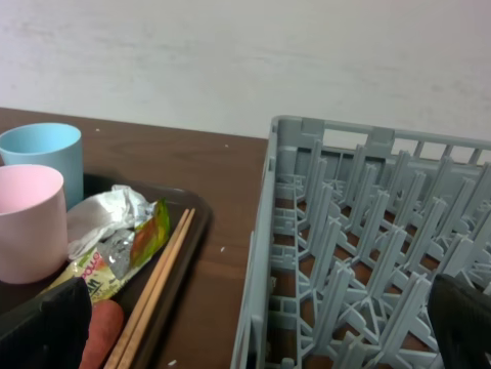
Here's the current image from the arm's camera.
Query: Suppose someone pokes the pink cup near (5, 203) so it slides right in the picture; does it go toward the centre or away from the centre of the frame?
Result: toward the centre
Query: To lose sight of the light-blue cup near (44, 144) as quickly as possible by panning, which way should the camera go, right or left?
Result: right
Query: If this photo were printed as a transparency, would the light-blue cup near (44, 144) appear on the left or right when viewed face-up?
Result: left
